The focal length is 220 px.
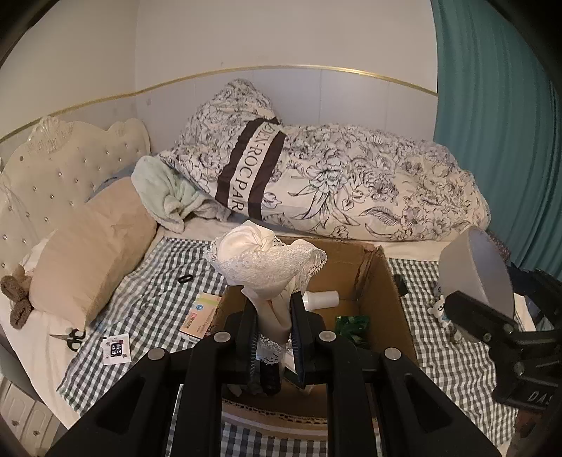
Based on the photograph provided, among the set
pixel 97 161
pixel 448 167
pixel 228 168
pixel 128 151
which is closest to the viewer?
pixel 228 168

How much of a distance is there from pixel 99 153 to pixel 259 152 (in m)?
1.095

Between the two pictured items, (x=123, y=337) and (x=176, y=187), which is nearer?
(x=123, y=337)

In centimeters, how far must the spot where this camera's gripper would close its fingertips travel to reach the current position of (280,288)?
3.4

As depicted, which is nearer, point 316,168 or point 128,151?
point 316,168

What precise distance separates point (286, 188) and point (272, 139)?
16.8 centimetres

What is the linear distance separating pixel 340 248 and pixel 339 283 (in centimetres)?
8.3

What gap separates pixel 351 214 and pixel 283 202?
182 mm

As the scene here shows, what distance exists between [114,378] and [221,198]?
1.652ft

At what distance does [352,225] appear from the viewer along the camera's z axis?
0.552 meters

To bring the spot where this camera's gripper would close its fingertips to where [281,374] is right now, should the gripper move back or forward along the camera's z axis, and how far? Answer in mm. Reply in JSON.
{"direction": "forward", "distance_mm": 110}

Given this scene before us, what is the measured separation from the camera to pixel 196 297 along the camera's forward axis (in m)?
0.440

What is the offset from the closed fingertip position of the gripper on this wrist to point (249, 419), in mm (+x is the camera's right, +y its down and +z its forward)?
(-22, 136, 25)

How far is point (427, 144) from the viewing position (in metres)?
0.707

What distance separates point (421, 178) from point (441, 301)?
19.04 inches

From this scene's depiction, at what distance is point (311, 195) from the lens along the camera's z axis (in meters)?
0.540

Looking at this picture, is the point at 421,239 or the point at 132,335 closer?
the point at 132,335

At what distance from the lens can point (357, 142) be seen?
662mm

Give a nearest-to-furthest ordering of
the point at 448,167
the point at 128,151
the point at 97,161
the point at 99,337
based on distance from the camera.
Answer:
the point at 99,337 → the point at 448,167 → the point at 97,161 → the point at 128,151

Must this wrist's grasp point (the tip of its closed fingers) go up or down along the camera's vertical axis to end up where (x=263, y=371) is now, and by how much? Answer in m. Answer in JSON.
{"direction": "down", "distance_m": 0.122}

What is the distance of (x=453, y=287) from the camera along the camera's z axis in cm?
9.4

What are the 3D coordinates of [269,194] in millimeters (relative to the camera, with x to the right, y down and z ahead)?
(-6, -118, 546)

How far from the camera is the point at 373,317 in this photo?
31.8cm

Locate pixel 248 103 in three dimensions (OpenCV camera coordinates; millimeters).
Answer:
(-94, -550, 735)

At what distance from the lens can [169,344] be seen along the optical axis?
33.7 cm

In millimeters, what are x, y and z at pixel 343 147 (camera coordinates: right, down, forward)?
(238, -314, 651)

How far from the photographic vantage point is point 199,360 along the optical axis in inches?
2.49
